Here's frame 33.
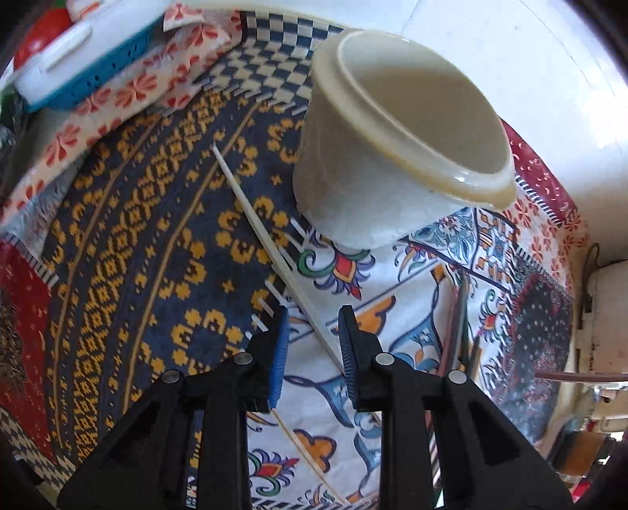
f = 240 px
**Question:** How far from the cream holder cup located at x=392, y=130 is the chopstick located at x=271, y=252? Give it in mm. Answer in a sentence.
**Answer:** It comes to 95 millimeters.

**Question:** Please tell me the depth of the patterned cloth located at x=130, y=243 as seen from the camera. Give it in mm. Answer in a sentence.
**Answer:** The patterned cloth located at x=130, y=243 sits about 115 millimeters away.

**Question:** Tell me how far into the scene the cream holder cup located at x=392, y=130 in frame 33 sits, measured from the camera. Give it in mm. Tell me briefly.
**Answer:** Maybe 55 millimeters.

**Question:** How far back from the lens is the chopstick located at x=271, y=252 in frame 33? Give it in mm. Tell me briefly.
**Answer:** 133 millimeters, roughly.

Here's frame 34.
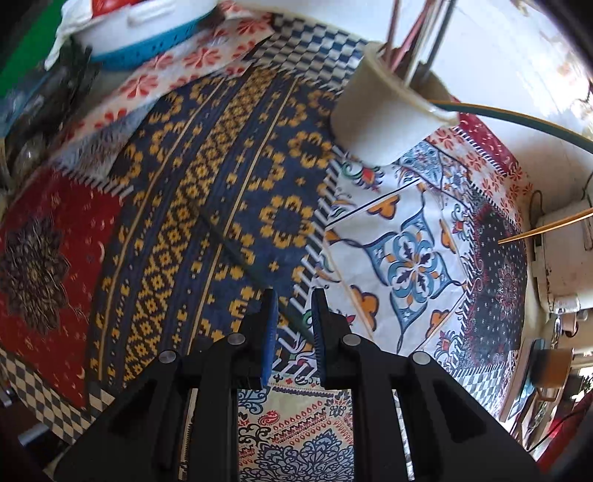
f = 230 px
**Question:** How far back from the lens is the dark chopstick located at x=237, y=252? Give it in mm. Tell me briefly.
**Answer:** Depth: 156 millimeters.

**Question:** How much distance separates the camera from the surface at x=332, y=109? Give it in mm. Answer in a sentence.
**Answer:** The depth is 210 millimeters.

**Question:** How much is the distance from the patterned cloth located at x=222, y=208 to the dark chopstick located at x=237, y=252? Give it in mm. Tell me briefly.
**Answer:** Best guess: 35 millimeters.

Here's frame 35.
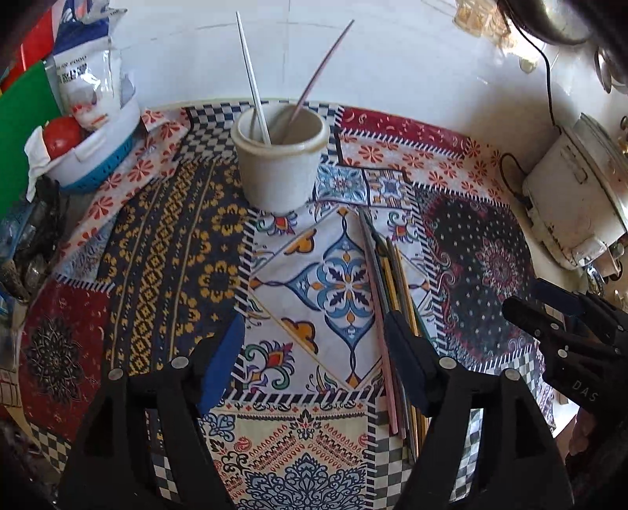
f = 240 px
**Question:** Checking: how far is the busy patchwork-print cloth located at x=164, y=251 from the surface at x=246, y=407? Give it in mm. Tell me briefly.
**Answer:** Around 175 millimeters.

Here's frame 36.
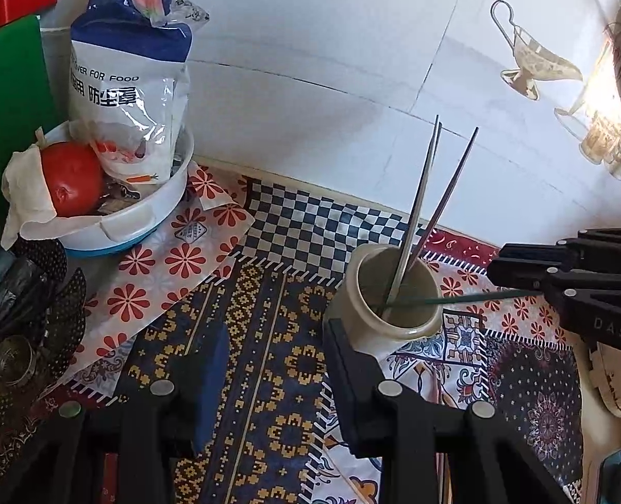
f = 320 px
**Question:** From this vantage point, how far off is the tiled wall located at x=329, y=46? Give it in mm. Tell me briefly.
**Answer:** 252 millimeters from the camera.

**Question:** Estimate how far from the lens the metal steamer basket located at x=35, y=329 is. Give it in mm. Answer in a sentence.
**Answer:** The depth is 196 millimeters.

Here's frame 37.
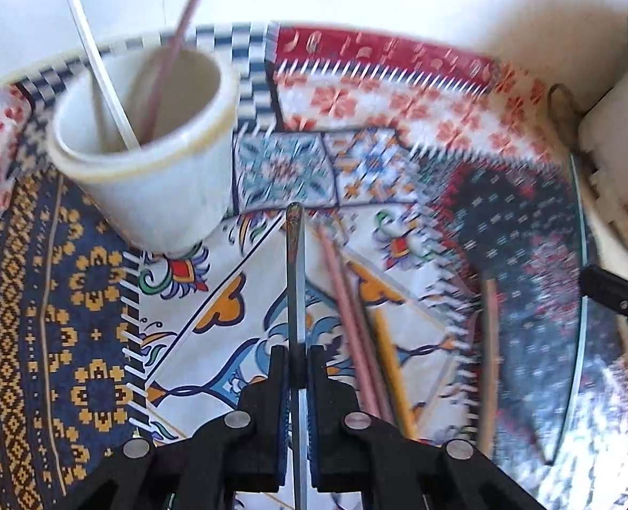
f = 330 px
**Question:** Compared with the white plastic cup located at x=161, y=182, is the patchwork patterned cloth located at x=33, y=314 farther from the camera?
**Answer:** Yes.

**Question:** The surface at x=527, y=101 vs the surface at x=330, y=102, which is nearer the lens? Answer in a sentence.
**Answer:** The surface at x=330, y=102 sits closer.

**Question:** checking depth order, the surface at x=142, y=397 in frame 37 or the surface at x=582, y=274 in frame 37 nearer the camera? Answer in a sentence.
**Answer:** The surface at x=142, y=397 in frame 37 is nearer the lens.

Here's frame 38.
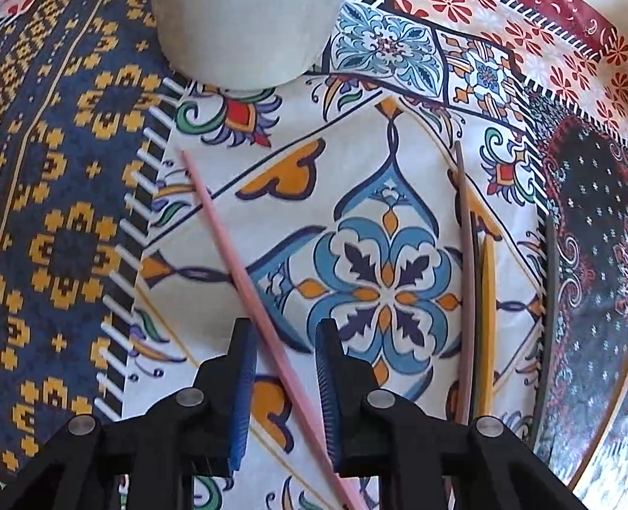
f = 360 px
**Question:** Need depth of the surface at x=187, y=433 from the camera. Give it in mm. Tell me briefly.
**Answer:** 67 millimeters or so.

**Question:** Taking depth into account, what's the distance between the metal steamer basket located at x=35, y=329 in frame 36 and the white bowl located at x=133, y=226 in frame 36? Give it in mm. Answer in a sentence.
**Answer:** I'd say 138 millimeters.

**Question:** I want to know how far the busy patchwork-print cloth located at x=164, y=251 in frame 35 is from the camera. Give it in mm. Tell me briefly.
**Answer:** Depth: 222 millimeters.

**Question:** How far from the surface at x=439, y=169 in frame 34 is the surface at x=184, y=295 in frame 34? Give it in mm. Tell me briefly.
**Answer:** Around 298 millimeters, point to point.

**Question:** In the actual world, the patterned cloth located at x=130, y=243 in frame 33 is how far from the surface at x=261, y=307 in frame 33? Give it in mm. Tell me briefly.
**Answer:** roughly 91 millimeters

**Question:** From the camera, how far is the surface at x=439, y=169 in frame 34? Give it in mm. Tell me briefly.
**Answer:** Looks like 233 millimeters.

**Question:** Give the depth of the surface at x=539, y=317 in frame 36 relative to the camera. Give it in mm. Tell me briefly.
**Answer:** About 415 millimeters from the camera.

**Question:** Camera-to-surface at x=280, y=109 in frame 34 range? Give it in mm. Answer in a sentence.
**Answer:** The camera is 193 millimeters from the surface at x=280, y=109 in frame 34.

